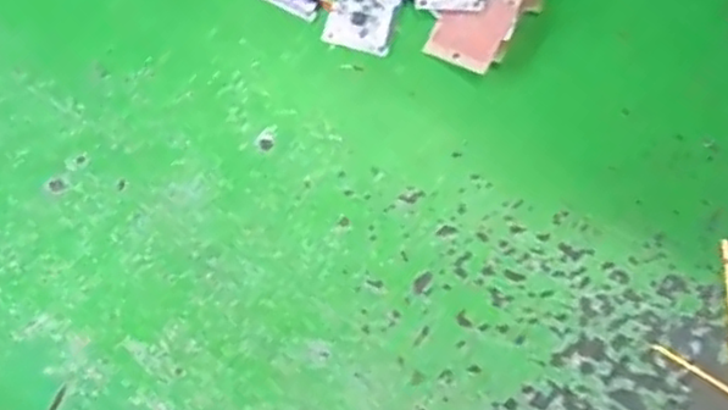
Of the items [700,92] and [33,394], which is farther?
[700,92]

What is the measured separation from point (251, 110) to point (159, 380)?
0.103 meters

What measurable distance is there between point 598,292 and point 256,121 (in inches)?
5.50

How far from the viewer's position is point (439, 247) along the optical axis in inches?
11.77

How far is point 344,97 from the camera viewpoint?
0.305m

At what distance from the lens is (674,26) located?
319 millimetres

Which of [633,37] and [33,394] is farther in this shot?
[633,37]

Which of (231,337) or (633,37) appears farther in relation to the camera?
(633,37)

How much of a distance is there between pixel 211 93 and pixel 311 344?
0.100 metres

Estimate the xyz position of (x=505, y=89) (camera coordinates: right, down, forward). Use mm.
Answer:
(54, -44, 310)

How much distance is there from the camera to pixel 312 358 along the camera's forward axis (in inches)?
11.39

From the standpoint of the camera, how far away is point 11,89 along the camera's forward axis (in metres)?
0.295

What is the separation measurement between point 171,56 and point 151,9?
0.021 metres

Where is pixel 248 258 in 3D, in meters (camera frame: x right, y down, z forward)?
(-0.042, 0.019, 0.293)

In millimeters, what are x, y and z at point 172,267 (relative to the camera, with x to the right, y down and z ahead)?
(-69, 23, 292)

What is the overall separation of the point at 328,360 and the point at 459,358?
4.7 centimetres

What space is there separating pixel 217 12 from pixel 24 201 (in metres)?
0.101

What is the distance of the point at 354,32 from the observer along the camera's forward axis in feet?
1.012

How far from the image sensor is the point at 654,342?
11.79 inches

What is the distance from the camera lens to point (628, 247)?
0.304 meters

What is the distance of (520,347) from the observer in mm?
296
